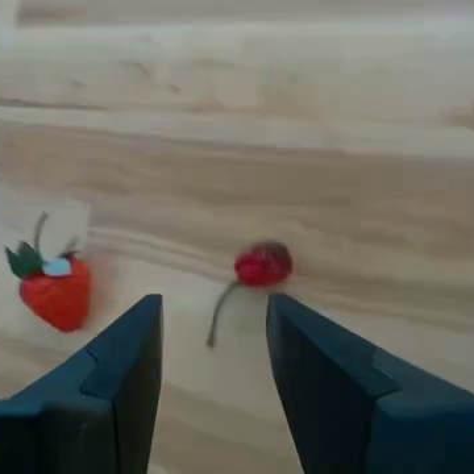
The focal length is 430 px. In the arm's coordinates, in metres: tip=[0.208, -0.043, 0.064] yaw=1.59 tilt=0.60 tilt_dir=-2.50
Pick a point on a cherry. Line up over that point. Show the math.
Cherry: pixel (262, 265)
Spot straight below the gripper: (273, 303)
Offset right in the picture ≈ -0.002 m
Offset up in the picture ≈ 0.016 m
Picture right, in the arm's axes = (cos(yaw), sin(yaw)) = (cos(1.59), sin(1.59)) = (-0.019, 1.000)
Picture up, in the arm's axes = (-sin(yaw), cos(yaw)) = (-1.000, -0.019)
Move = offset right × picture right + offset up × picture up = -0.002 × (-0.019, 1.000) + 0.016 × (-1.000, -0.019) = (-0.016, -0.002) m
New position = tip + move = (0.208, -0.043) + (-0.016, -0.002) = (0.192, -0.045) m
Length of the move = √((-0.016)² + (-0.002)²) = 0.016 m
Lined up before moving (within 0.02 m)? 0.016 < 0.02, so yes
